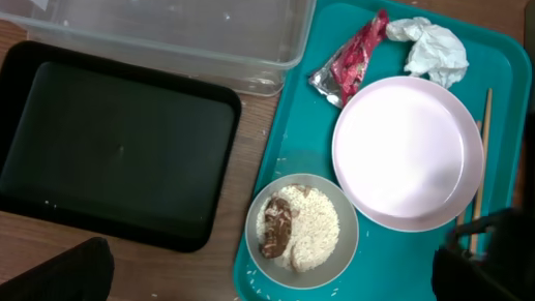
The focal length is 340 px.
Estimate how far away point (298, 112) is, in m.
0.418
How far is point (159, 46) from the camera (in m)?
0.317
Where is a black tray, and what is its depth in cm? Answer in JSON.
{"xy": [99, 154], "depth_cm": 39.4}
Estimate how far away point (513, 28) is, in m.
0.458
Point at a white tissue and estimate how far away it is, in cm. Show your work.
Location: (437, 55)
Endpoints: (386, 30), (465, 70)
Apparent span = √((465 − 386)² + (70 − 30)²) = 89 px
Physical span ≈ 10.7 cm
Distance = focal length × physical span ÷ apparent span = 340 × 10.7 ÷ 89 = 40.9 cm
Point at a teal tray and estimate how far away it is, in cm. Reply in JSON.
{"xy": [382, 288], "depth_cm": 39.3}
